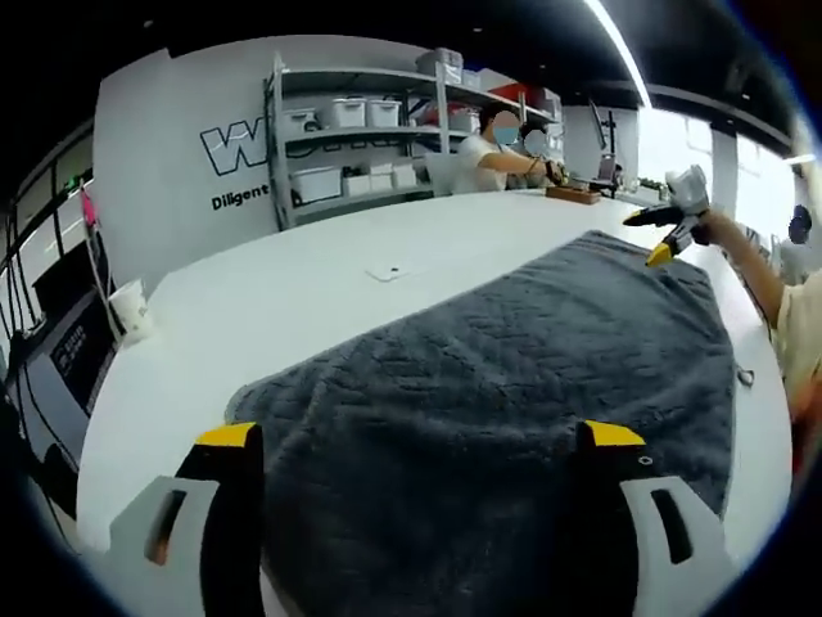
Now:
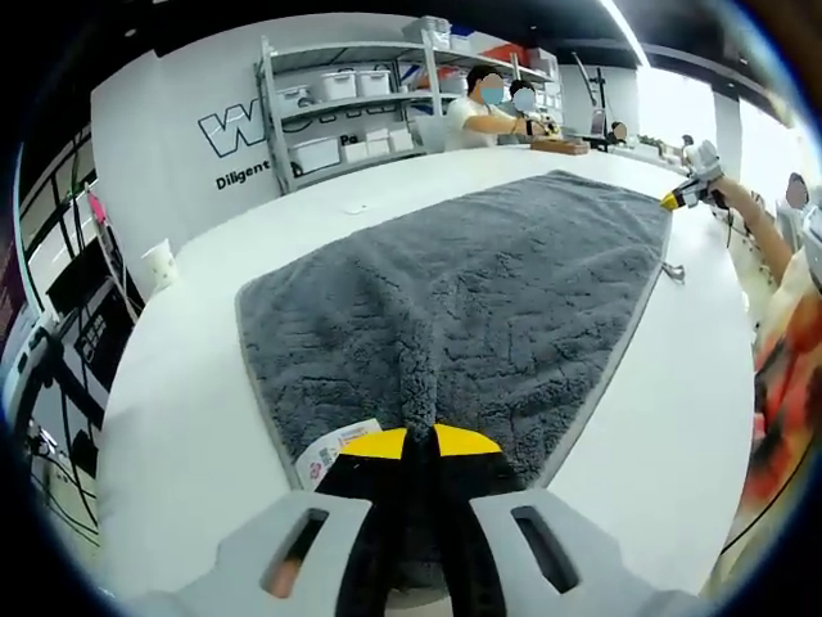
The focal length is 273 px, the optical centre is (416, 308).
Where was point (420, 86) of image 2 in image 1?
[428, 121]
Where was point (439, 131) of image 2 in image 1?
[449, 170]
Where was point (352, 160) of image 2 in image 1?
[354, 193]
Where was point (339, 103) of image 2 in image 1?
[347, 131]
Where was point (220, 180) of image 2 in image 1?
[216, 200]
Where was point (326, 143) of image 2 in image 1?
[329, 173]
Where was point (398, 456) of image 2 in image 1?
out of view
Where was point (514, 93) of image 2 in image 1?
[526, 134]
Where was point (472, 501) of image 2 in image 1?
on the gripper
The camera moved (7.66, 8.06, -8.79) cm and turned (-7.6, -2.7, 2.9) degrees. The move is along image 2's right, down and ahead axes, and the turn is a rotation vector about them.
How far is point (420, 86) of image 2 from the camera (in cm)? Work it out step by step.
Same point in image 1: (428, 121)
Lens distortion: too large to triangulate
Depth ≈ 223.9 cm
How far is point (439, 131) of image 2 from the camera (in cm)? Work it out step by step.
Same point in image 1: (449, 170)
Lens distortion: too large to triangulate
Depth ≈ 156.7 cm
